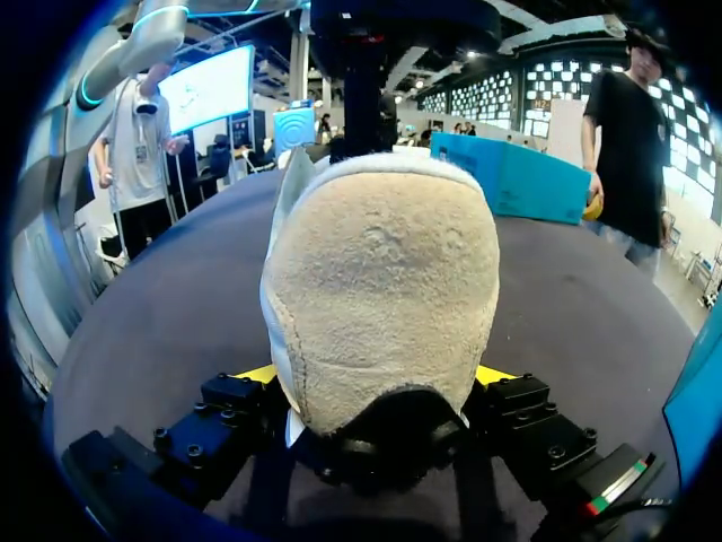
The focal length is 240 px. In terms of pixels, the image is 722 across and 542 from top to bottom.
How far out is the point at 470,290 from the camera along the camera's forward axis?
0.204 feet

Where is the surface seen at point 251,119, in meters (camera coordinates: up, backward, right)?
(3.167, -3.474, -2.516)

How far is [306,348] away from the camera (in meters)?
0.063

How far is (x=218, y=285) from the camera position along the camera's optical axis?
0.657 feet

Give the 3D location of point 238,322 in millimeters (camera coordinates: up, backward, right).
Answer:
(-35, -162, -109)

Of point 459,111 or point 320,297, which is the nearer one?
point 320,297

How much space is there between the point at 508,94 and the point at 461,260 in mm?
7411

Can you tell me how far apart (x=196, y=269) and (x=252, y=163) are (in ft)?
14.367

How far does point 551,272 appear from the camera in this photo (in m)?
0.233

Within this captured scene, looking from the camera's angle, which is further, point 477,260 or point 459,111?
point 459,111

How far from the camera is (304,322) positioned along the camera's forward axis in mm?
62

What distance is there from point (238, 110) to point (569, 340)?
222.3 cm

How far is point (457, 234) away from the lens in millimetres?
57

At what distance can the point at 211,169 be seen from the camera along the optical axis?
2287 millimetres

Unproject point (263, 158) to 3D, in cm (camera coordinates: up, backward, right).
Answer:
(223.1, -369.1, -212.8)

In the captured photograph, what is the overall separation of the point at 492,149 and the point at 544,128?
645.2cm

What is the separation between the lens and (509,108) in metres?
4.452

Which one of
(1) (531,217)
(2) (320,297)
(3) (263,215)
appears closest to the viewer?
(2) (320,297)

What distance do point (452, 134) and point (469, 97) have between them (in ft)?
24.630

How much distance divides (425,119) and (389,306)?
6.705 metres

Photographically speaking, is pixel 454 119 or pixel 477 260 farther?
pixel 454 119

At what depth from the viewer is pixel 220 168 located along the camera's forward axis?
2.282 m

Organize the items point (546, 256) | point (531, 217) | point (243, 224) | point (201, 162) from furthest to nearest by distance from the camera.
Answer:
point (201, 162)
point (531, 217)
point (243, 224)
point (546, 256)
